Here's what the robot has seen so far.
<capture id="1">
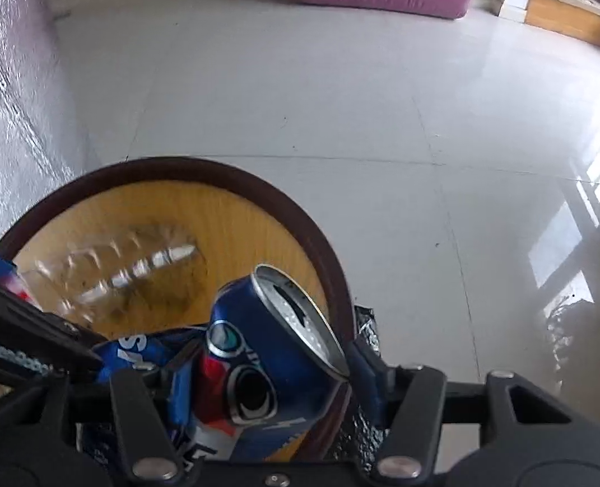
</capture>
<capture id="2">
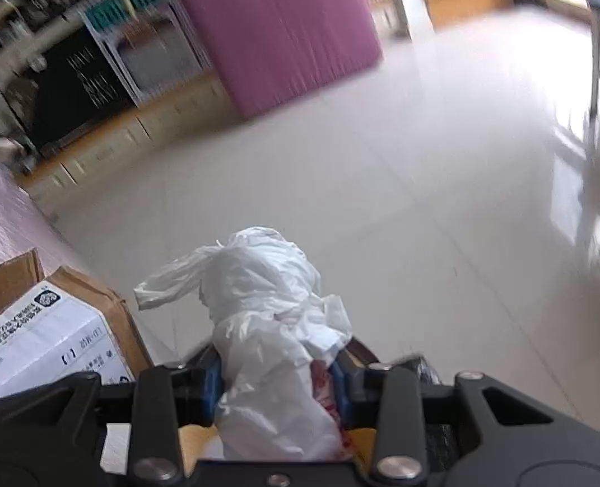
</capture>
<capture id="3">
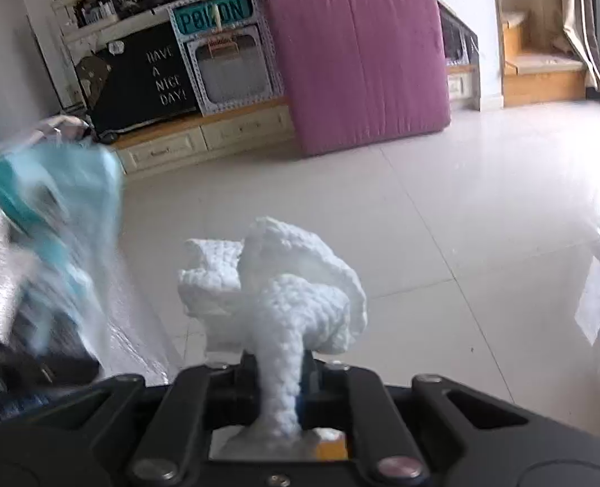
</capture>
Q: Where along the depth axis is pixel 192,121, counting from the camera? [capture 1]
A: 108.9 cm
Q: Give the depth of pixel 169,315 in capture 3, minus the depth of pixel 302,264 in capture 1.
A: 100.2 cm
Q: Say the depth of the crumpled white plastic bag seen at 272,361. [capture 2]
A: 10.4 cm
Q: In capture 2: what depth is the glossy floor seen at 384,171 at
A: 132.0 cm
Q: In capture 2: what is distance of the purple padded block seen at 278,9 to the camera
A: 155.7 cm
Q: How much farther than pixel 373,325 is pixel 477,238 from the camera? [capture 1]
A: 38.6 cm
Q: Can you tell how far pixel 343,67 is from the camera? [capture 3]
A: 167.2 cm
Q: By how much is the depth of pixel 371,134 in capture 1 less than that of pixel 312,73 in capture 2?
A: 68.3 cm
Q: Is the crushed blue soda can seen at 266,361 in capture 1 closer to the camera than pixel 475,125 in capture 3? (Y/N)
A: Y
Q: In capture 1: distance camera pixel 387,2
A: 150.9 cm
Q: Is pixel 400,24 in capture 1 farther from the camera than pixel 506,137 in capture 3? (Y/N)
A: N
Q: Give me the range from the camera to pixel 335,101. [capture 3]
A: 175.3 cm
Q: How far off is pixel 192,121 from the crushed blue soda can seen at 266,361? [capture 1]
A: 108.6 cm
